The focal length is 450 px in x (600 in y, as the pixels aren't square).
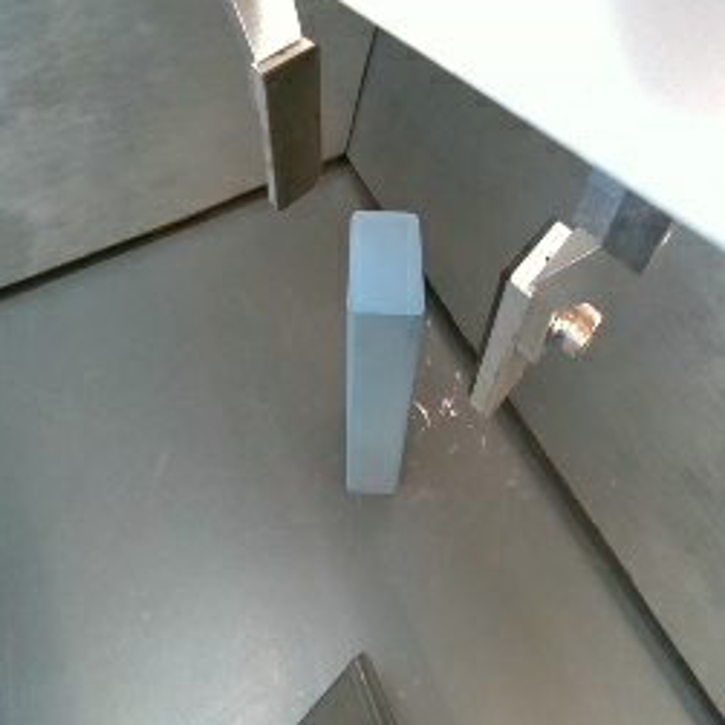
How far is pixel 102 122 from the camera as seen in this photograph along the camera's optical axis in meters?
0.288

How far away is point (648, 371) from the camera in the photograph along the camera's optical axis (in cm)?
20.8

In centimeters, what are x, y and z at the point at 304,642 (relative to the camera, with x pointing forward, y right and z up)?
(19.6, -2.5, -9.2)

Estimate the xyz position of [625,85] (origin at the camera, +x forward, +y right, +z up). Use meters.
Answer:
(0.066, 0.038, 0.030)

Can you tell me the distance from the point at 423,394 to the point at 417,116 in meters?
0.151

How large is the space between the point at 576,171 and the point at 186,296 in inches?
9.30

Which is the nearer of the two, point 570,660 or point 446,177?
point 570,660

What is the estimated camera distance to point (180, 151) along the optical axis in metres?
0.308

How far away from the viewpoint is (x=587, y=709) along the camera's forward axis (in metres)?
0.187

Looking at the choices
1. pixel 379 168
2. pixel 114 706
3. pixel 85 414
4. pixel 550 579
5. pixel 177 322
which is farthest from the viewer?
pixel 379 168

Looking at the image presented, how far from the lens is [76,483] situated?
0.226 metres

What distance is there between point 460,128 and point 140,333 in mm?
223

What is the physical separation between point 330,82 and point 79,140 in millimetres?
175

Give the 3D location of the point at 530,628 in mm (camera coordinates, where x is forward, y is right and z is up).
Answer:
(201, 75, -89)

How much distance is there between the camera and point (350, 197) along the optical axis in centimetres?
34.2

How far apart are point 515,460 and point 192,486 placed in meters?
0.169

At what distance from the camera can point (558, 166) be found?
246 mm

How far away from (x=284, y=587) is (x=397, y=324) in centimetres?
11.2

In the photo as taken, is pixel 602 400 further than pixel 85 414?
No

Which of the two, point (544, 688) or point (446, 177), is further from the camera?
point (446, 177)

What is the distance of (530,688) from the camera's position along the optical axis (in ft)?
0.623

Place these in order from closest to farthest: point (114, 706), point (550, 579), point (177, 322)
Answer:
point (114, 706) → point (550, 579) → point (177, 322)

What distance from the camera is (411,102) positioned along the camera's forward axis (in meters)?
0.317
